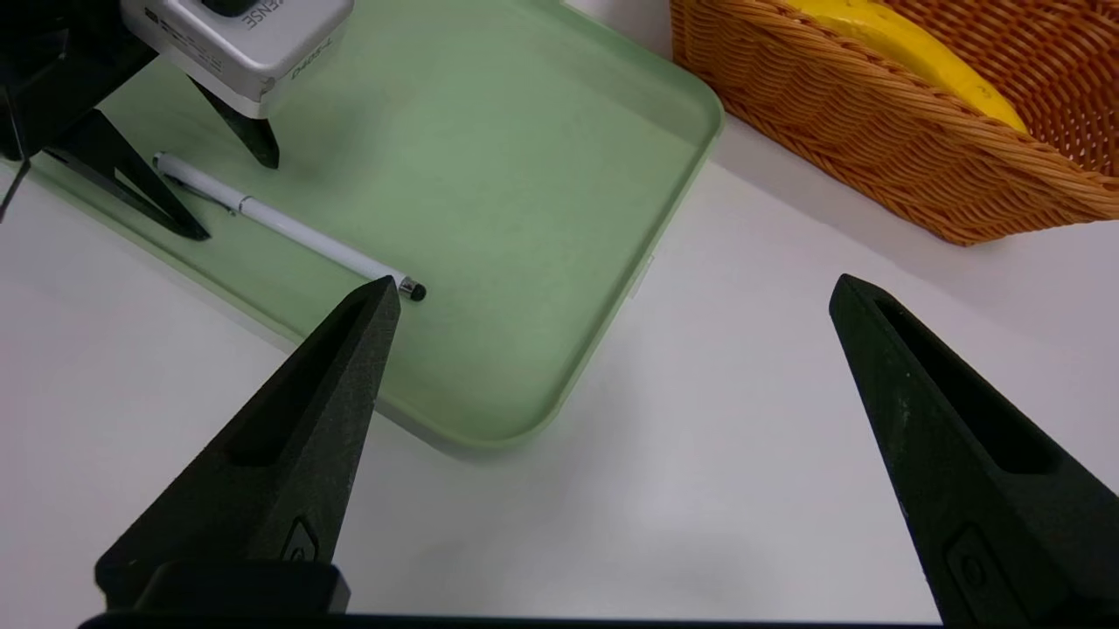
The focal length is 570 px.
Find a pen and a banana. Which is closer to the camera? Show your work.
Pen: pixel (288, 232), depth ≈ 25.5 cm
Banana: pixel (927, 60), depth ≈ 34.2 cm
Compare the depths: 25.5 < 34.2
Answer: pen
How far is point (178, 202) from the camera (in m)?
0.243
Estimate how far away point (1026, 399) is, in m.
0.304
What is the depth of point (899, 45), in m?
0.346
